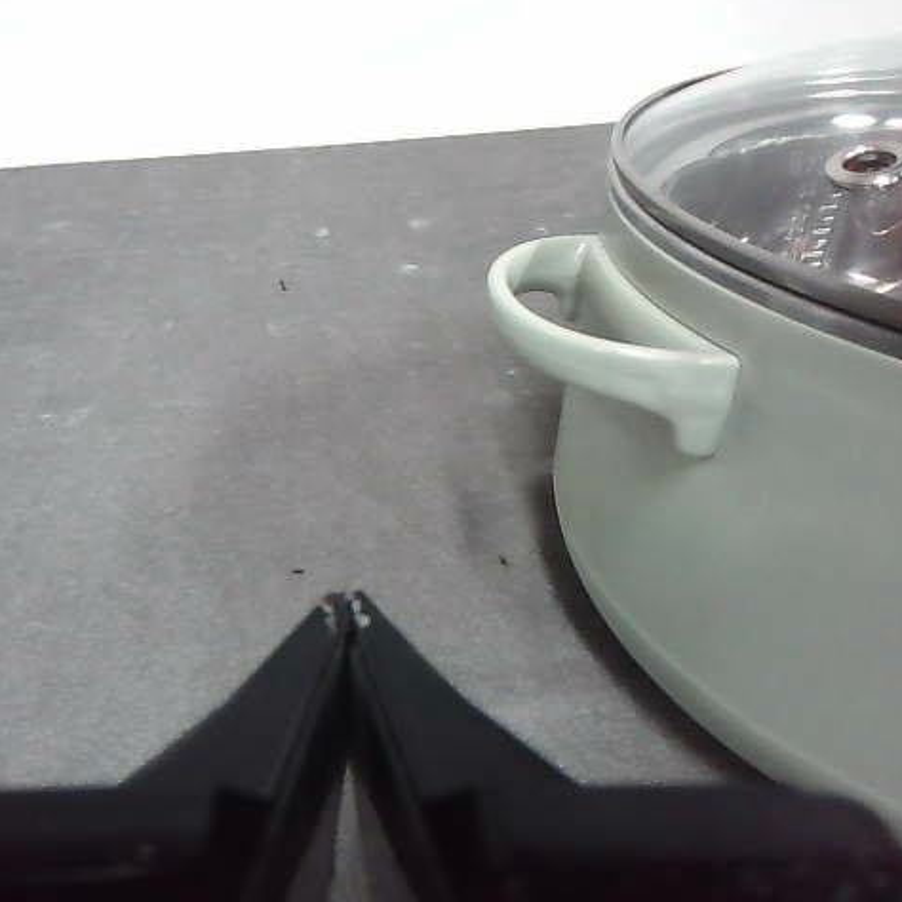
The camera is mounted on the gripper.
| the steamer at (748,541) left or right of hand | Right |
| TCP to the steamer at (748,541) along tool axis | 2 inches |
